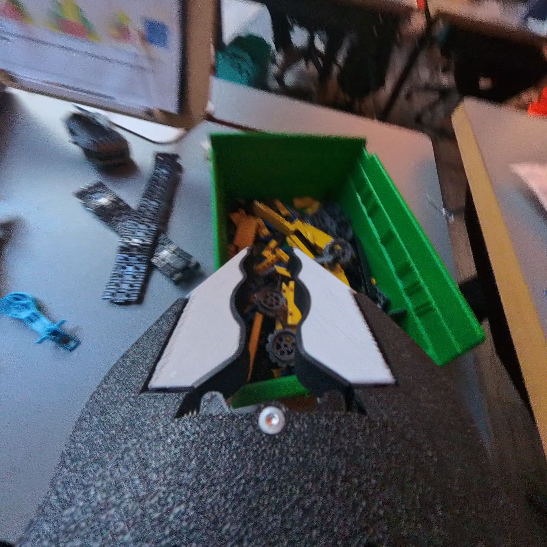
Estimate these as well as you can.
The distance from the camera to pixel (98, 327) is 25.0 cm.
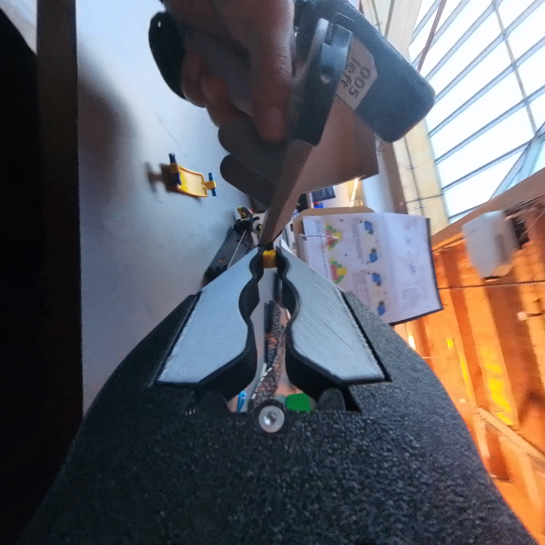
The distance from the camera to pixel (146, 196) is 16.6 cm.
